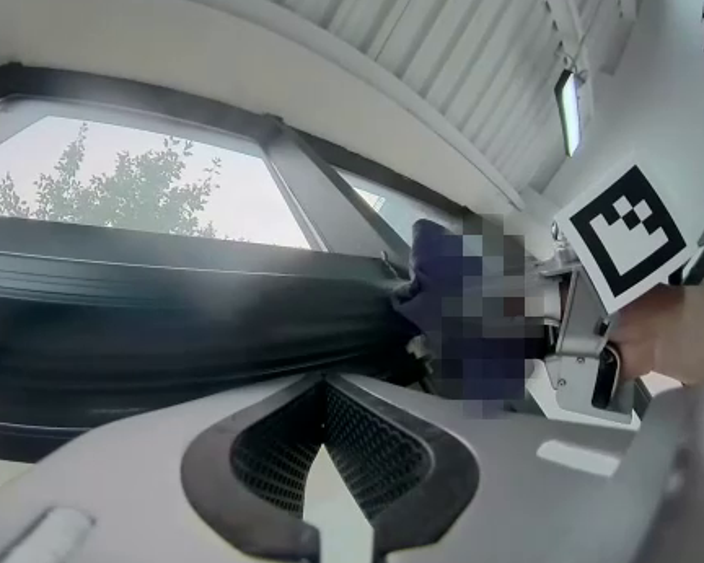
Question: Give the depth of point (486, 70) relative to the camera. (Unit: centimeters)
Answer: 123.7

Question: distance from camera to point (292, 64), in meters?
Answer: 0.643

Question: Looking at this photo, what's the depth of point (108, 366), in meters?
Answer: 0.091

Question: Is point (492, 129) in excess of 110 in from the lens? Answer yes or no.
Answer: no

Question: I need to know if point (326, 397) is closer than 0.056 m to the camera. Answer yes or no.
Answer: no

